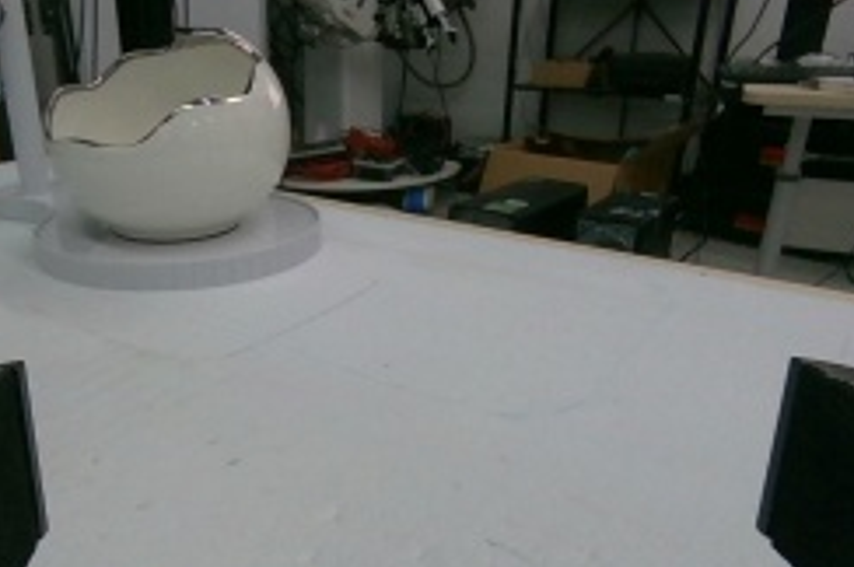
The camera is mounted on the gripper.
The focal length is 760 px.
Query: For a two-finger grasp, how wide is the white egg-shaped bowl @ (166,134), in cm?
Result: About 12.5 centimetres
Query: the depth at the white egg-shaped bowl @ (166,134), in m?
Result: About 0.367 metres
